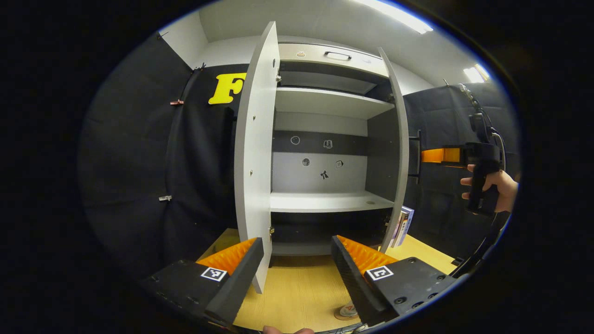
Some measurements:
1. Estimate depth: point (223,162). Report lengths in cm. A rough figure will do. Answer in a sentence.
The camera is separated from point (223,162) by 95 cm.
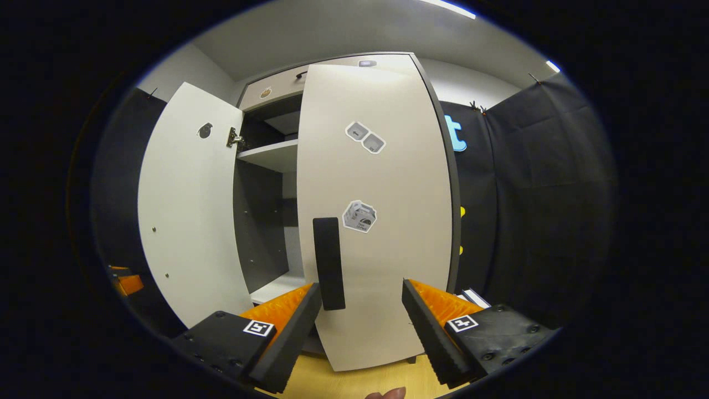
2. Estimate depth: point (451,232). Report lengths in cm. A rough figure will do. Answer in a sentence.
The camera is separated from point (451,232) by 28 cm.
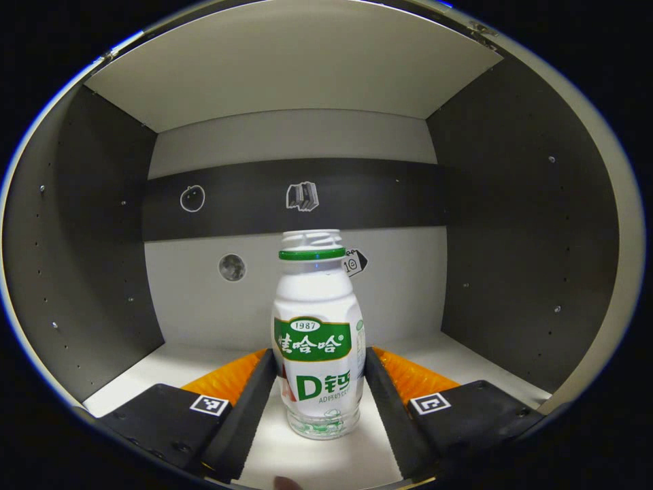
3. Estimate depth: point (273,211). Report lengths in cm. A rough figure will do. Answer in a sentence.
The camera is separated from point (273,211) by 29 cm.
